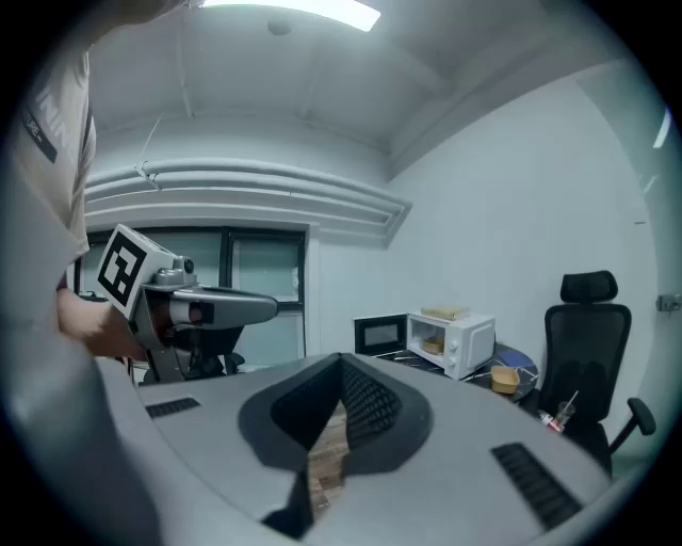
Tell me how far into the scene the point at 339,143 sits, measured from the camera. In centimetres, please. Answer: 183.8 centimetres
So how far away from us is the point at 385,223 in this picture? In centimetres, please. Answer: 209.7 centimetres
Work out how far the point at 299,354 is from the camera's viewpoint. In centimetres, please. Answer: 177.6 centimetres
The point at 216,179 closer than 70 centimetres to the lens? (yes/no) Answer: no
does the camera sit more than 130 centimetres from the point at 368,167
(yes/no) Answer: yes
